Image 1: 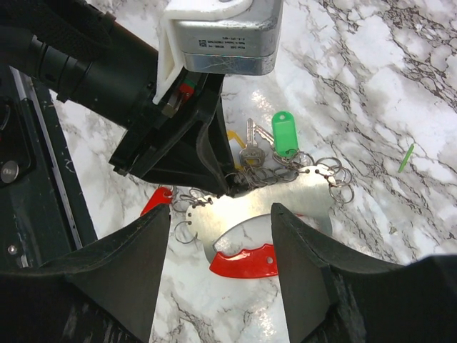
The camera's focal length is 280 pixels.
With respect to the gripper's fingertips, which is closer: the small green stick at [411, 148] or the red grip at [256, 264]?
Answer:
red grip
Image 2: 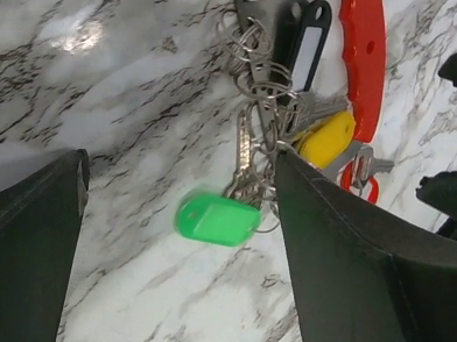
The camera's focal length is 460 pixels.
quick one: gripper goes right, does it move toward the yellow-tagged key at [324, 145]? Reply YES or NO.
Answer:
YES
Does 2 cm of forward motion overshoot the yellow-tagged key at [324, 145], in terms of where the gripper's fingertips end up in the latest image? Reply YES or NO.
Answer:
NO
